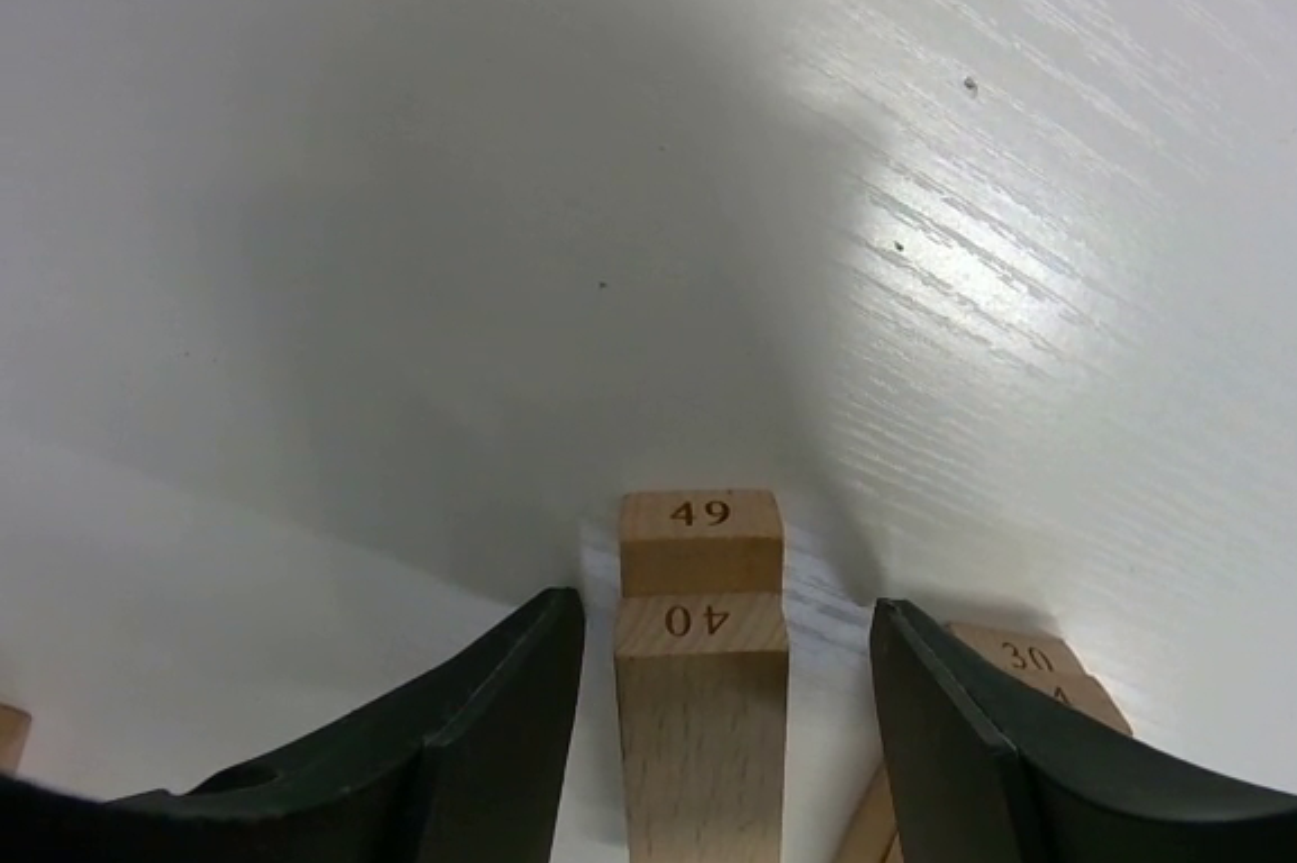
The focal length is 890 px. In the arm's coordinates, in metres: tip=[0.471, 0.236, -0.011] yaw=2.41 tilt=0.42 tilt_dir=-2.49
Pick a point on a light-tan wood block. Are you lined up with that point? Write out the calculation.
Light-tan wood block: at (702, 661)
Going straight down, the gripper lands at: (719, 611)
Gap right in the image ≈ -0.004 m
Gap up in the image ≈ 0.009 m, ignoring height (the point only appears below the landing spot because of the viewpoint)
Image right, in the arm's axes = (cos(yaw), sin(yaw)) = (cos(2.41), sin(2.41)) = (-0.744, 0.668)
Image up, in the arm's axes = (-sin(yaw), cos(yaw)) = (-0.668, -0.744)
Move = gap right · image right + gap up · image up = -0.004 · (-0.744, 0.668) + 0.009 · (-0.668, -0.744) = (-0.003, -0.009) m
New position = tip + move = (0.471, 0.236) + (-0.003, -0.009) = (0.468, 0.227) m
Length of the move = √((-0.003)² + (-0.009)²) = 0.009 m
Lined up (within 0.02 m)? 0.009 < 0.02, so yes
